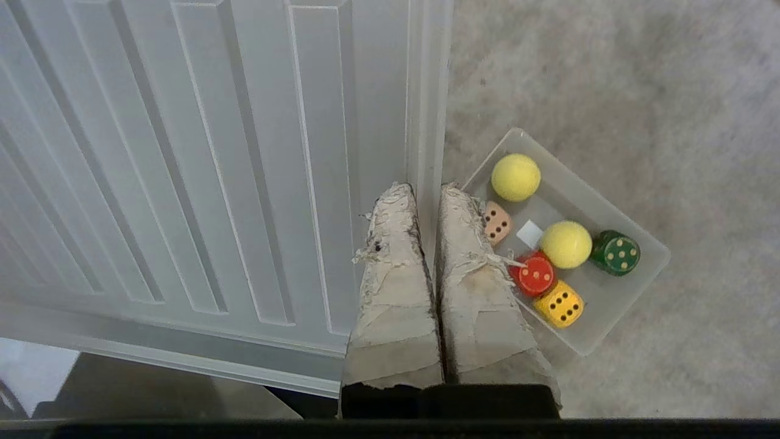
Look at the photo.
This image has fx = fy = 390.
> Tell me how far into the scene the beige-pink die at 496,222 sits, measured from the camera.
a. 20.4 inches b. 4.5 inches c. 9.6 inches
a
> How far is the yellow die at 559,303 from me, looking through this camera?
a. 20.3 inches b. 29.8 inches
a
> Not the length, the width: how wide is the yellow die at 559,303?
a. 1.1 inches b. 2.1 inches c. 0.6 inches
b
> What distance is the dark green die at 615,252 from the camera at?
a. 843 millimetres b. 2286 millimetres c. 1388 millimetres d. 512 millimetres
d
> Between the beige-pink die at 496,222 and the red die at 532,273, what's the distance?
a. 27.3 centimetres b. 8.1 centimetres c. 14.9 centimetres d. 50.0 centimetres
b
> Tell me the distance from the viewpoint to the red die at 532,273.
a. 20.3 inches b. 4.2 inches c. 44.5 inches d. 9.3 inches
a
